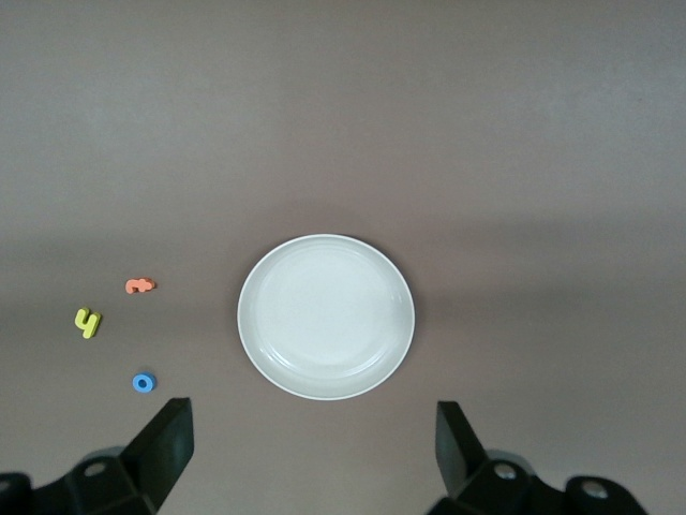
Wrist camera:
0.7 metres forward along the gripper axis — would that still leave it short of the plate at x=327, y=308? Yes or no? no
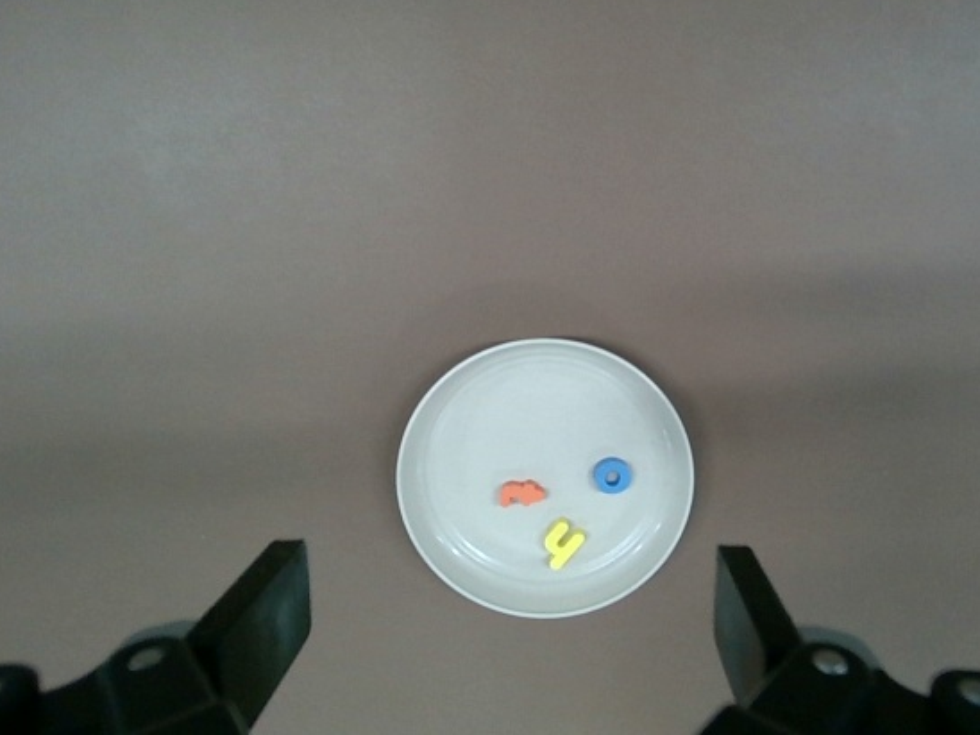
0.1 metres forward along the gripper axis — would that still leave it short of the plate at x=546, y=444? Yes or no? yes
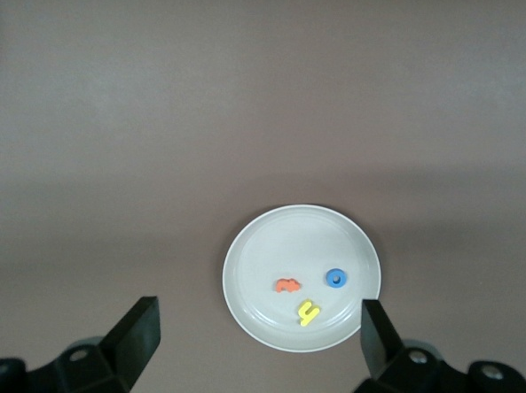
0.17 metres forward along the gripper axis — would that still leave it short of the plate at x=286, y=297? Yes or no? yes
